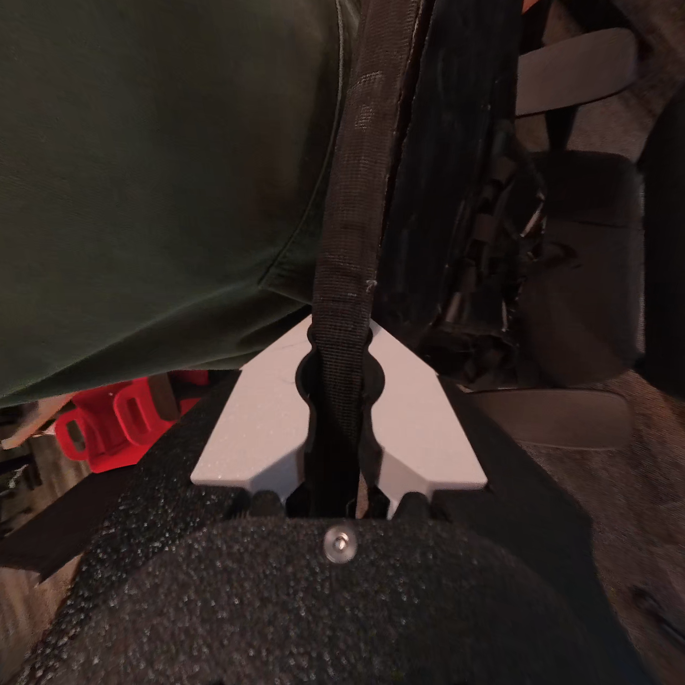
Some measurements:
- Which is nearest the camera out of point (289, 491) and point (436, 642)?
- Point (436, 642).
- What's the depth to point (14, 482)?
- 2899 mm.
- Point (11, 680) from point (627, 288), distance?
- 6054 mm.
- What distance separates point (289, 491) from point (103, 102)?
- 136 mm.
- does the camera sit more than 400 mm from point (627, 288)
- Yes.
- Is point (369, 419) nearer the camera than point (11, 680), or is it the reverse?
- Point (369, 419).
- How far apart, point to point, are point (14, 482) and point (436, 642)?
- 4589 mm.
- Compute the depth of point (103, 102) in camera coordinates.
- 95 mm.
